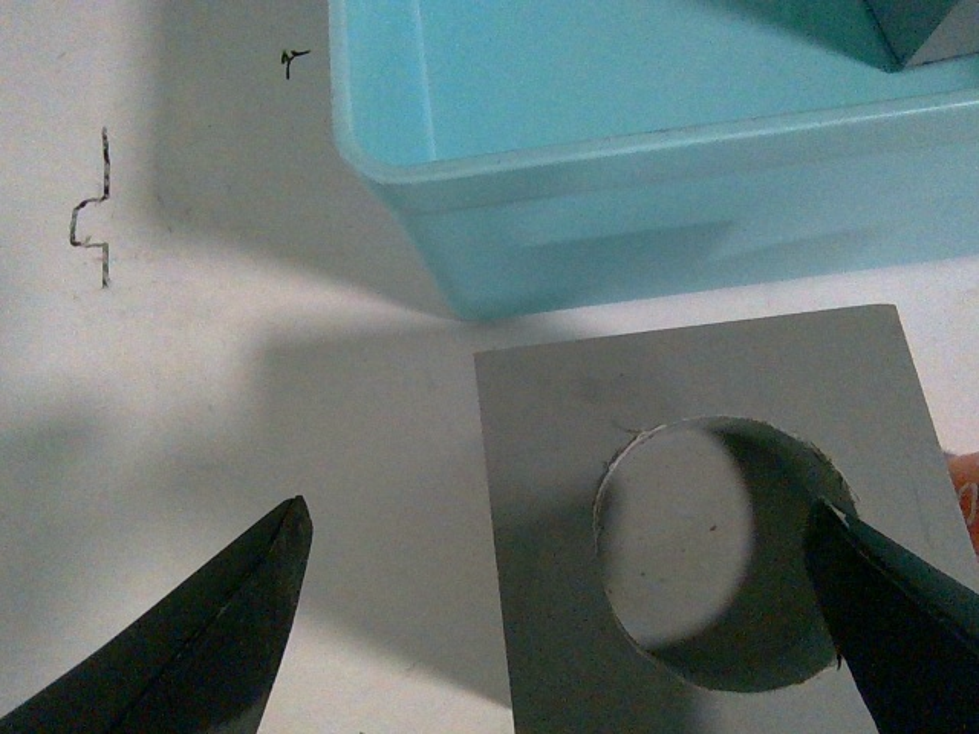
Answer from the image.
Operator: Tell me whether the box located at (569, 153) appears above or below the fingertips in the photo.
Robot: above
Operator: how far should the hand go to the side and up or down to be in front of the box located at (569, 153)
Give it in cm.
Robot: 0.6 cm to the right and 4.8 cm up
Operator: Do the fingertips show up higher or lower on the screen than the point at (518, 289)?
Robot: lower
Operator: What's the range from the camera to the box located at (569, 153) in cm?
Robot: 11.4 cm
